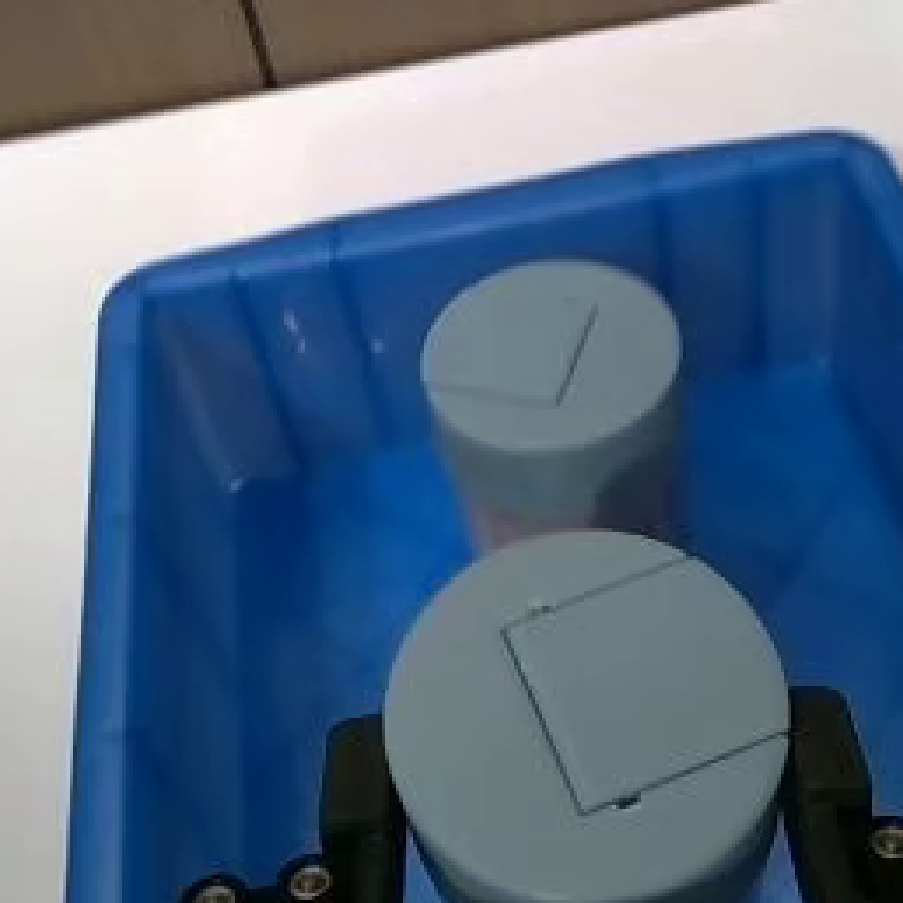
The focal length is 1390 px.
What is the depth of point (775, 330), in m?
0.35
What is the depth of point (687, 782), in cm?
16.6
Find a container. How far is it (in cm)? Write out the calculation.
Position in the image: (586, 694)
Edge pixels: (387, 740), (772, 814)
Size in the image = sqrt((772 - 387)^2 + (814 - 740)^2) = 392 px
True size: about 4.7 cm
Distance from the camera = focal length * true size / size in the image = 1390 * 4.7 / 392 = 16.7 cm
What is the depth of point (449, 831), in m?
0.17
